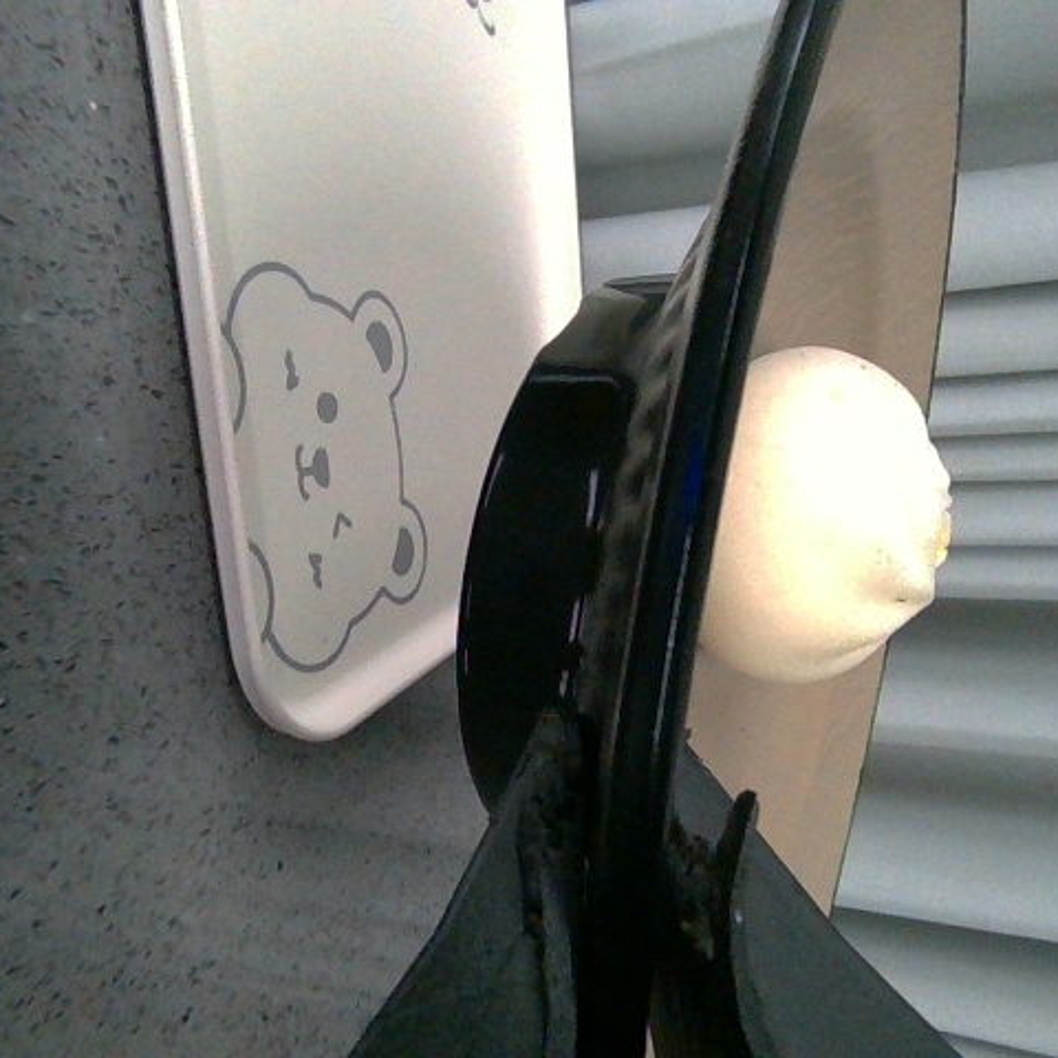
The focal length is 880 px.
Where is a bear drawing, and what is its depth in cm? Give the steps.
Location: (338, 541)
Edges: (309, 288), (347, 643)
Size in pixels = sqrt((347 - 309)^2 + (643 - 288)^2) = 357 px
Real size: about 10.3 cm
Depth = focal length * real size / size in pixels = 880 * 10.3 / 357 = 25.4 cm
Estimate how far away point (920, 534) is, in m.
0.134
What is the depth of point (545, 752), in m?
0.086
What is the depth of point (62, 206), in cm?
17.4
